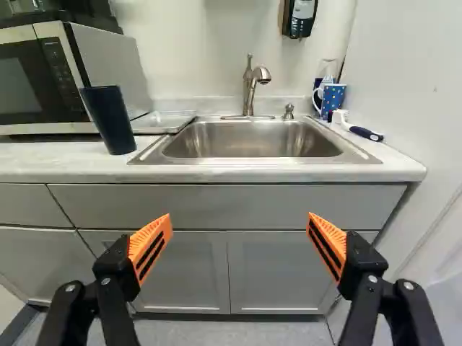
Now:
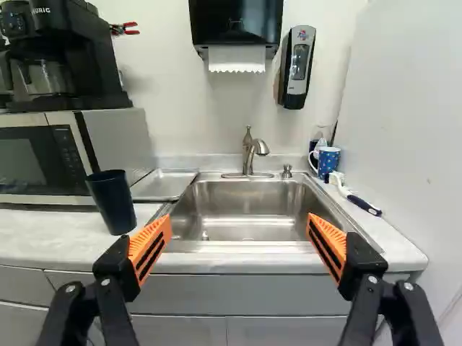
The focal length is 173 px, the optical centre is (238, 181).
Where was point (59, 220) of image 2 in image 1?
[58, 146]
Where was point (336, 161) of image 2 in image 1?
[341, 96]
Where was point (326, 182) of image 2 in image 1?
[329, 121]
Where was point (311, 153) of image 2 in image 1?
[315, 91]
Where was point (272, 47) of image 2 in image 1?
out of view
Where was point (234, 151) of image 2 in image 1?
[234, 92]
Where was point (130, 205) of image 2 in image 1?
[127, 123]
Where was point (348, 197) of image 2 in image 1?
[350, 130]
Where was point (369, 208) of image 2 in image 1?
[371, 135]
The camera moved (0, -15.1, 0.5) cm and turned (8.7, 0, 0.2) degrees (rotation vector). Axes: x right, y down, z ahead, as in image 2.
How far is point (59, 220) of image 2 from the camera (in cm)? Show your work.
In image 1: (58, 146)
Lens distortion: too large to triangulate
Depth by eye ≈ 54.2 cm
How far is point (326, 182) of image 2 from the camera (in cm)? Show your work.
In image 1: (329, 121)
Lens distortion: small
With the camera's turn undone = (329, 121) rotated by (-8.7, 0, -0.2) degrees = (325, 149)
Parallax in y = 149 - 182 = -33 px
Pixels from centre = 149 - 181 = -32 px
Depth = (focal length × move down - pixels from centre × move ahead) / parallax = (173 × (-15.1) - (-32) × 0.5) / (-33) = (-2612.3 - (-16)) / (-33) = -2596.3 / (-33) = 78.7 cm
